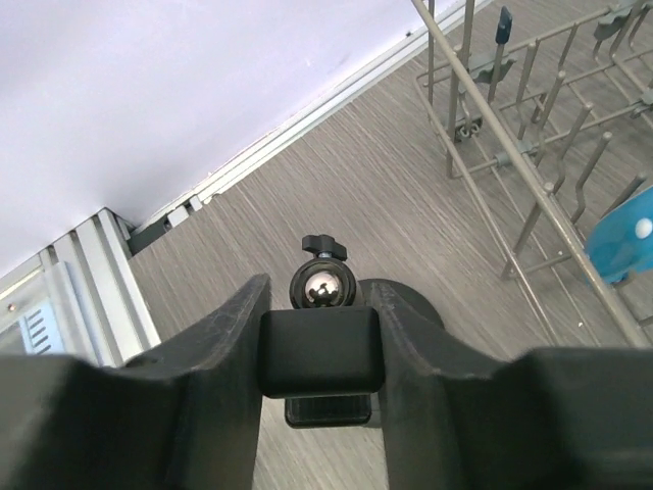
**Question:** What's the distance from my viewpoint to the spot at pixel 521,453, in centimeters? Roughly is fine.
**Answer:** 4 cm.

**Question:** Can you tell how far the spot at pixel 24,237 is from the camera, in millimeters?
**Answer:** 418 mm.

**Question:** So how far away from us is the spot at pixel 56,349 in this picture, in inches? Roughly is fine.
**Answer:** 15 in.

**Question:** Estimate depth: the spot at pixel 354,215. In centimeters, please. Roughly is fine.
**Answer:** 36 cm.

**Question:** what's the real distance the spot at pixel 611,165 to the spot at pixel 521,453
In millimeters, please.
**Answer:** 354 mm.

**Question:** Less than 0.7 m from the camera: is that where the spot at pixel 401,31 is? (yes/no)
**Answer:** Yes.

